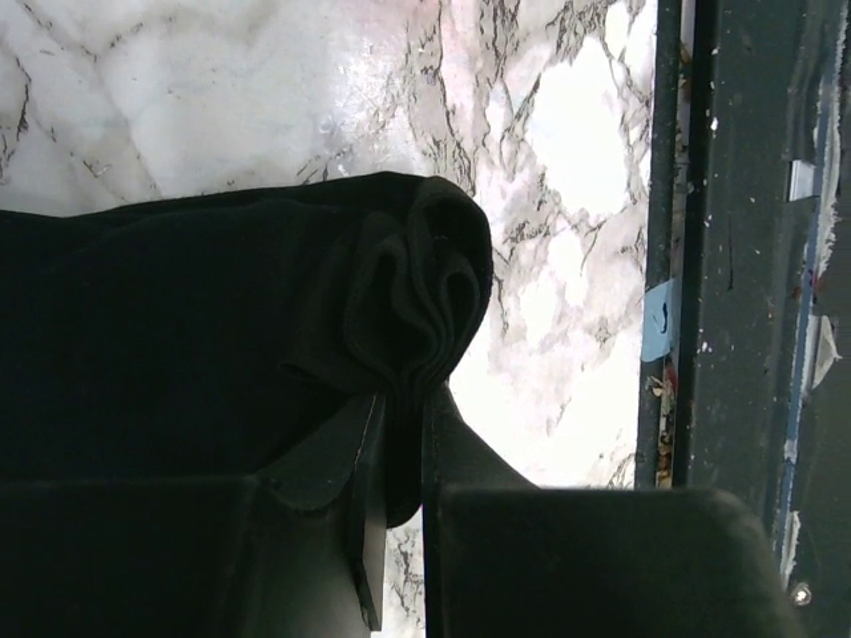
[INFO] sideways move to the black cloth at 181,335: Left: 5.5 cm
